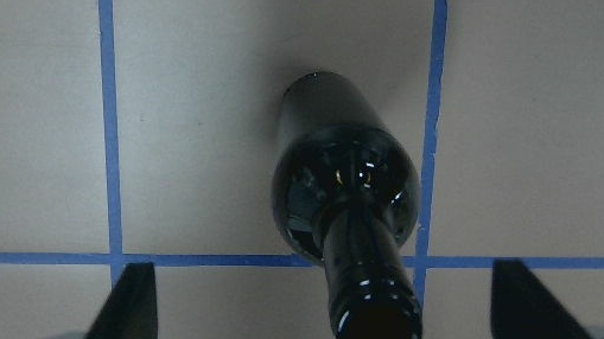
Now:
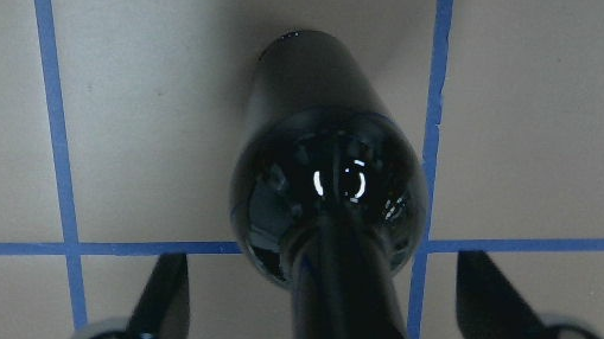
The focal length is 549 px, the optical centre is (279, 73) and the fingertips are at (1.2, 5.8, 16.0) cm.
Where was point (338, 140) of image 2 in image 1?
[354, 147]
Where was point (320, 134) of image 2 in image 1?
[340, 143]
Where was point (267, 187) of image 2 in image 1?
[300, 184]
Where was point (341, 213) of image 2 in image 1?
[357, 197]
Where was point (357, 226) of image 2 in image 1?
[369, 208]
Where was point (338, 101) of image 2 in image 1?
[352, 120]
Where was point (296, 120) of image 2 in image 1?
[320, 134]
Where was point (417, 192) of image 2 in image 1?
[412, 191]
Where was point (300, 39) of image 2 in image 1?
[319, 78]
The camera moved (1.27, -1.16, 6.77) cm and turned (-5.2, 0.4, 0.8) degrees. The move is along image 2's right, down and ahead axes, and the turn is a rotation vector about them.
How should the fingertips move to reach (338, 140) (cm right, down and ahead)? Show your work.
Match in image 1: (354, 147)
Lens distortion: small
With the camera's turn undone = (354, 147) rotated by (5.2, -0.4, -0.8) degrees = (350, 96)
Shift in y = 96 - 140 = -44 px
Pixels from centre = 96 - 73 = 23 px
Depth = (focal length · move down - pixels from centre · move ahead) / shift = (549 · (-1.16) - 23 · 6.77) / (-44) = (-636.84 - 155.71) / (-44) = -792.55 / (-44) = 18.0 cm
Right of the camera = (x - centre x) · depth / focal length = (338 - 279) · 18.0 / 549 = 1.9 cm
Down from the camera = (y - centre y) · depth / focal length = (140 - 73) · 18.0 / 549 = 2.2 cm
From the fingertips = (right, down, depth) - fingertips = (1.9, 2.2, 18.0) - (1.2, 5.8, 16.0) = (0.7, -3.6, 2.0) cm
Between the fingers? no
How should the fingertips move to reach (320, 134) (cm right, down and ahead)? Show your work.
Match in image 1: (340, 143)
Lens distortion: small
With the camera's turn undone = (340, 143) rotated by (5.2, -0.4, -0.8) degrees = (336, 92)
Shift in y = 92 - 134 = -42 px
Pixels from centre = 92 - 73 = 19 px
Depth = (focal length · move down - pixels from centre · move ahead) / shift = (549 · (-1.16) - 19 · 6.77) / (-42) = (-636.84 - 128.63) / (-42) = -765.47 / (-42) = 18.2 cm
Right of the camera = (x - centre x) · depth / focal length = (320 - 279) · 18.2 / 549 = 1.4 cm
Down from the camera = (y - centre y) · depth / focal length = (134 - 73) · 18.2 / 549 = 2.0 cm
From the fingertips = (right, down, depth) - fingertips = (1.4, 2.0, 18.2) - (1.2, 5.8, 16.0) = (0.2, -3.8, 2.2) cm
Between the fingers? no
